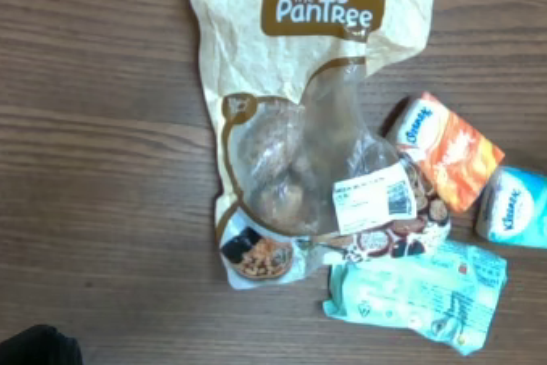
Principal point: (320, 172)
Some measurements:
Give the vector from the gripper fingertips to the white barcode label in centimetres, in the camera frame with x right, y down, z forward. (3.3, -1.9, 21.4)
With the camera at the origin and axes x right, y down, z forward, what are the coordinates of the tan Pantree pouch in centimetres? (-0.4, -9.2, 28.7)
